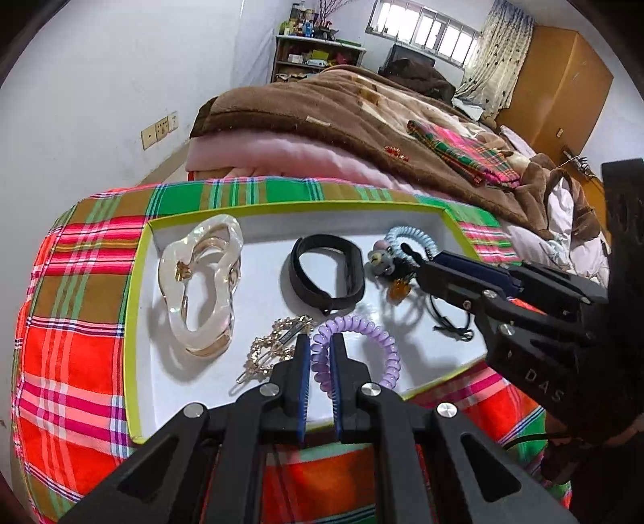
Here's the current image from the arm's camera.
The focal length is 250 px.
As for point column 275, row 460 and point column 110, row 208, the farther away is point column 110, row 208.
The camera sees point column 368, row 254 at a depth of 19.9 cm.
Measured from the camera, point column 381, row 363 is 15.8 cm away.
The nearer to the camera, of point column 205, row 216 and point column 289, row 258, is point column 205, row 216.
